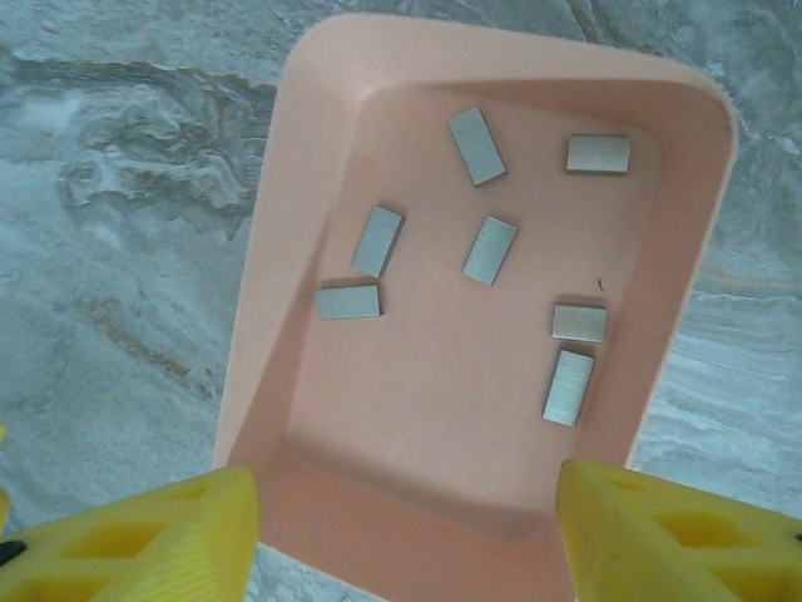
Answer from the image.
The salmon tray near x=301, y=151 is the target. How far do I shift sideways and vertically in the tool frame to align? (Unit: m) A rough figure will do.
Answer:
left 0.04 m; up 0.05 m
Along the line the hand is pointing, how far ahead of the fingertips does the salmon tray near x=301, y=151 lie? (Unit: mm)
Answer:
114 mm
